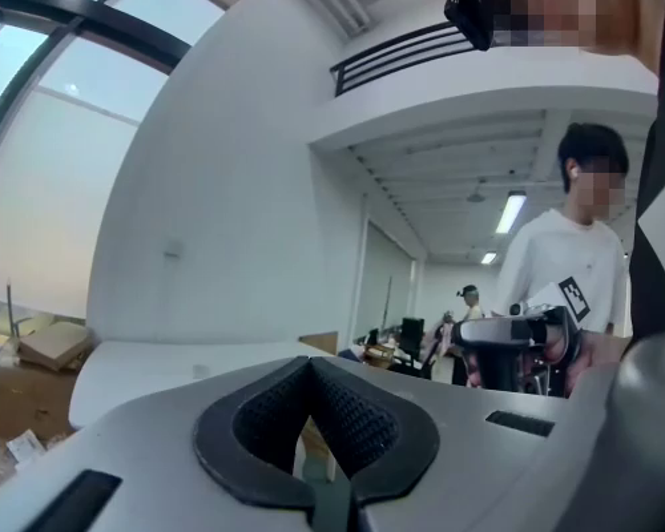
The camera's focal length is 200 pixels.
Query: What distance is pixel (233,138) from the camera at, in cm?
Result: The camera sees pixel (233,138) at a depth of 99.7 centimetres.
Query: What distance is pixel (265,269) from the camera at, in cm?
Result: The camera sees pixel (265,269) at a depth of 128.1 centimetres.
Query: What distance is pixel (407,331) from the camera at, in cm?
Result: The camera sees pixel (407,331) at a depth of 388.4 centimetres.
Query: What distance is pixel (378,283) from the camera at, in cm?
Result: The camera sees pixel (378,283) at a depth of 331.0 centimetres.
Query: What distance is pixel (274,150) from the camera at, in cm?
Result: The camera sees pixel (274,150) at a depth of 126.2 centimetres.
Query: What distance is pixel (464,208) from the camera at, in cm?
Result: The camera sees pixel (464,208) at a depth of 263.7 centimetres.
